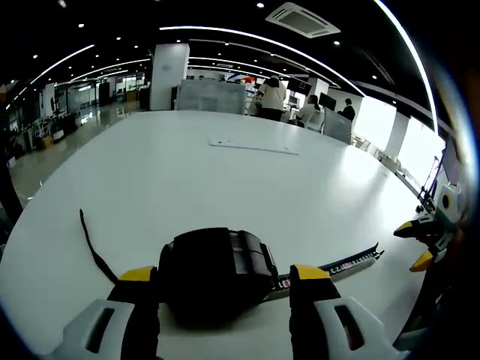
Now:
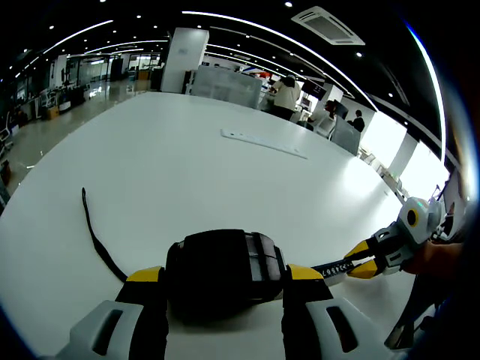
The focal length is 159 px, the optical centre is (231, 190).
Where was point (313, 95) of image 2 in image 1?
[300, 92]
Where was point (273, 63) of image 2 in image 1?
[255, 66]
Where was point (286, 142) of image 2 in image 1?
[277, 141]
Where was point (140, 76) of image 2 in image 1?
[128, 97]
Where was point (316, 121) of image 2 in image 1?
[305, 117]
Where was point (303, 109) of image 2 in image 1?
[292, 108]
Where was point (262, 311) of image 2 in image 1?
[265, 311]
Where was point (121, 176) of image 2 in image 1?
[117, 195]
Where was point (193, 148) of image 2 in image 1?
[184, 160]
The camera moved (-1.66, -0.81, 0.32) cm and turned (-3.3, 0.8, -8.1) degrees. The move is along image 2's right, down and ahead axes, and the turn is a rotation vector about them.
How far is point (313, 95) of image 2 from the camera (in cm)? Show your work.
Match in image 1: (300, 92)
Lens distortion: too large to triangulate
Depth by eye ≈ 323.0 cm
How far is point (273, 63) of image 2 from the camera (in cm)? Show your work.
Match in image 1: (255, 66)
Lens distortion: too large to triangulate
Depth by eye ≈ 468.2 cm
